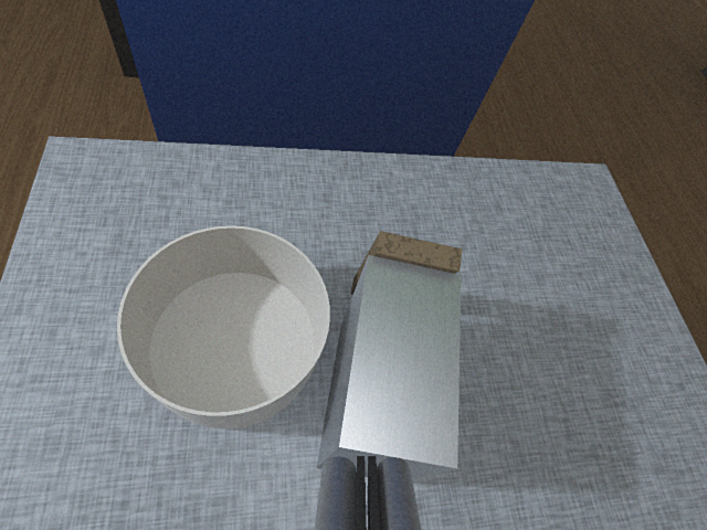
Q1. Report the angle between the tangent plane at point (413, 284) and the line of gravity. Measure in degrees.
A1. 90

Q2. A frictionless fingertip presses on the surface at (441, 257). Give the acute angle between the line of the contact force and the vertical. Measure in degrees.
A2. 15

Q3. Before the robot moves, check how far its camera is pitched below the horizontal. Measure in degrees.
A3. 59

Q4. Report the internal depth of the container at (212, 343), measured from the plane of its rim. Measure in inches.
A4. 2

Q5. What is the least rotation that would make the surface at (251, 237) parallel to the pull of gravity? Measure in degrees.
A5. 1

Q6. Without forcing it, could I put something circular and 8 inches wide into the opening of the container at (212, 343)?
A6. No

